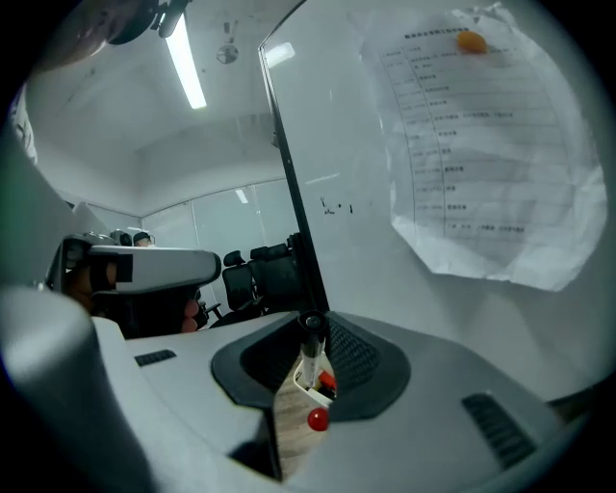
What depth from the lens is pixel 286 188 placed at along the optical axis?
8.633ft

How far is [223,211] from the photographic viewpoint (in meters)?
2.304

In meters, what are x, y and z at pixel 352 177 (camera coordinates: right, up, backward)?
(0.046, 0.074, -0.152)

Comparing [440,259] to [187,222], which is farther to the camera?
[187,222]

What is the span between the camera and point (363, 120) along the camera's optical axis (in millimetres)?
124

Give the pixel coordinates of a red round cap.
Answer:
(318, 419)

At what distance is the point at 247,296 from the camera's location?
1632 mm

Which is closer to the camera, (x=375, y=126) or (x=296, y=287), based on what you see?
(x=375, y=126)

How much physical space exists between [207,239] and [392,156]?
9.268 feet

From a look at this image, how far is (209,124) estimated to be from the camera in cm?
197.3

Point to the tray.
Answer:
(314, 393)

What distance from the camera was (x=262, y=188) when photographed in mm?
2500

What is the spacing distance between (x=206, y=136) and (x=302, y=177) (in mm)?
3321

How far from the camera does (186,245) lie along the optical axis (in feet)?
6.873

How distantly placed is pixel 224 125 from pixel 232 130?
200 millimetres

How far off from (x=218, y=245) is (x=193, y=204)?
2.885 ft

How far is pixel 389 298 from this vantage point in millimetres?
150

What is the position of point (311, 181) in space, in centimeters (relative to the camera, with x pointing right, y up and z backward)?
(0.0, 8.8, -19.5)

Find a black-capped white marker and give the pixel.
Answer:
(310, 358)

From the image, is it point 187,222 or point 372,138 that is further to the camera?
point 187,222
